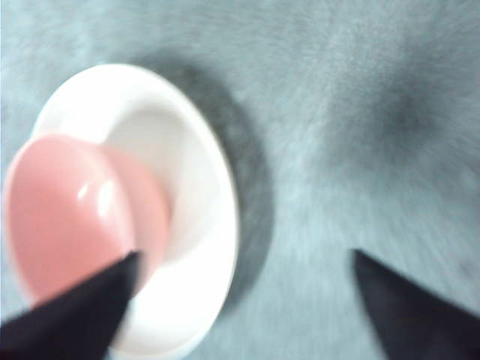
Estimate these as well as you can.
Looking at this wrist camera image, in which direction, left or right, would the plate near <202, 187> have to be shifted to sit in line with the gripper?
Right
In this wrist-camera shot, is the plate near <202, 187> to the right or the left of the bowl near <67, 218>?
Right
